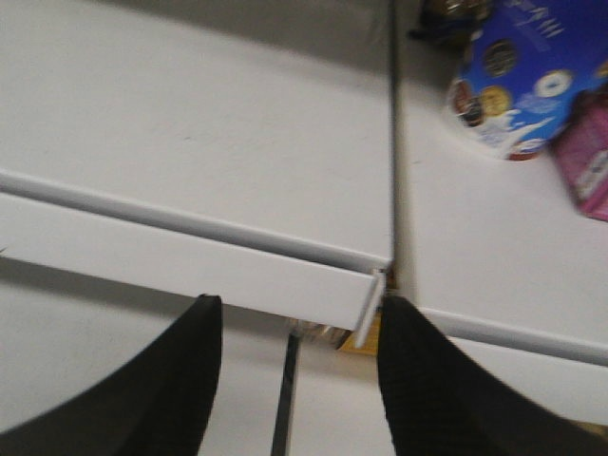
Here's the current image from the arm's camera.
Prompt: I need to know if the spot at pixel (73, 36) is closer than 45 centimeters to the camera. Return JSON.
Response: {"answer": true}

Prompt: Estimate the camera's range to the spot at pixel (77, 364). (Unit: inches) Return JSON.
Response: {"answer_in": 17}

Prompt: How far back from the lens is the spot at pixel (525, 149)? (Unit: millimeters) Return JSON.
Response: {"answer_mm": 276}

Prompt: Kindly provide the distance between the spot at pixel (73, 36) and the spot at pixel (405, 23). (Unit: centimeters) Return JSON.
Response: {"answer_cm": 27}

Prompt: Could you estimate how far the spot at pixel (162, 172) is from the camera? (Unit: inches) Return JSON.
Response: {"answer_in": 8}

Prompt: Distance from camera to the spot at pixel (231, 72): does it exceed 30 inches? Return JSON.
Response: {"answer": false}

